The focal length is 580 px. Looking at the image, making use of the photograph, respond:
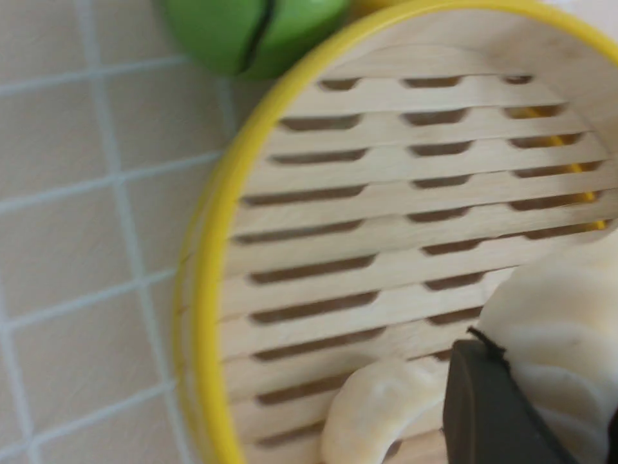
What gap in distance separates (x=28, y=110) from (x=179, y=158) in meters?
0.06

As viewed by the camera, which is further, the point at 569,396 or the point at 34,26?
the point at 34,26

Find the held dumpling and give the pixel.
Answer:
(567,303)

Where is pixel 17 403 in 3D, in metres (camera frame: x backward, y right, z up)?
(-0.216, -0.108, -0.064)

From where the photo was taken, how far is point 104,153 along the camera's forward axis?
0.24 m

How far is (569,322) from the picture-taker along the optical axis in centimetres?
10.5

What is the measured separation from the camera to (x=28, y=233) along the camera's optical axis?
0.23m

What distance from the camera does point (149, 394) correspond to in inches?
9.07

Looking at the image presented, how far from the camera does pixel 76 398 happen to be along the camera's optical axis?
0.22 m

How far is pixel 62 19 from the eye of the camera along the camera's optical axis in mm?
249

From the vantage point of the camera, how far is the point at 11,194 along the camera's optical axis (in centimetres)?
23.0

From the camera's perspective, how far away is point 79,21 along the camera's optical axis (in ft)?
0.82

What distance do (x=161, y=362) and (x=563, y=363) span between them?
170 millimetres

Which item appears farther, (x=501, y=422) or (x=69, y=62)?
(x=69, y=62)

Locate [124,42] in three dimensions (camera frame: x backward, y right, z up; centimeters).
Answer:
(-25.6, -8.1, 8.3)

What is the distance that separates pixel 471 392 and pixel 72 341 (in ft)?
0.58

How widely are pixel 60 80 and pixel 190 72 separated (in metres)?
0.05
